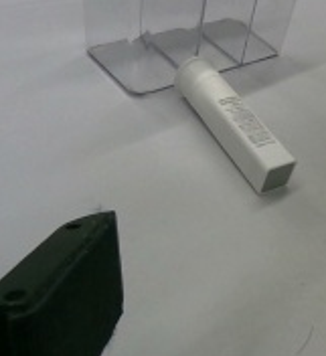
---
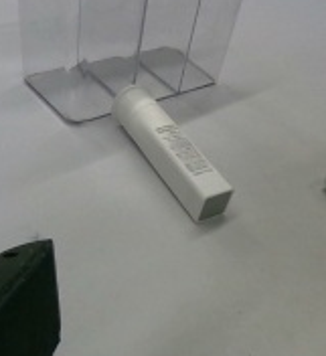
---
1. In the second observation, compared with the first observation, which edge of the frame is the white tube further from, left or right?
Right
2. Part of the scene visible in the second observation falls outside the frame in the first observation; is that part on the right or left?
Right
